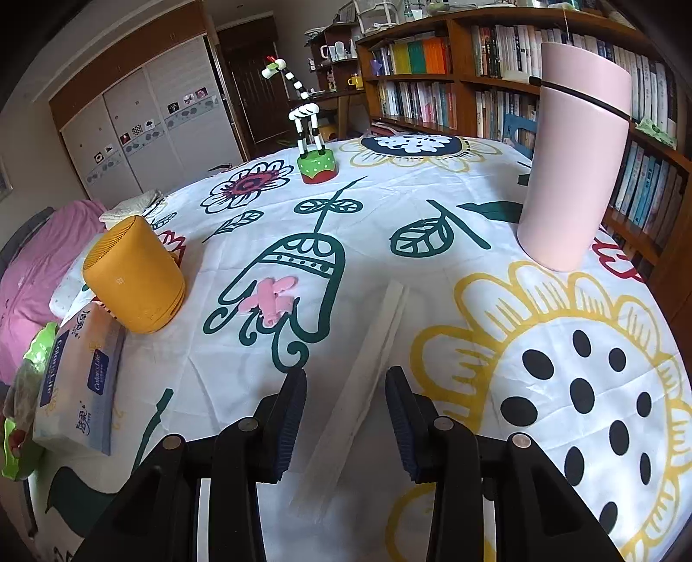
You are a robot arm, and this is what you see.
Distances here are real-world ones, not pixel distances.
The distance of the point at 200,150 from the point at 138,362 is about 136.9 inches.
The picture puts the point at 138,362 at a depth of 6.3 inches.
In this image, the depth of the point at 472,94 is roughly 25.3 inches.
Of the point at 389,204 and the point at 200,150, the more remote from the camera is the point at 200,150.
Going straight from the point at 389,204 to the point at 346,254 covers 3.0 inches.
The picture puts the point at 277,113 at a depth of 155.5 inches.
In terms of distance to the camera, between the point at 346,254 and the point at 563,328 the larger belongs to the point at 346,254.
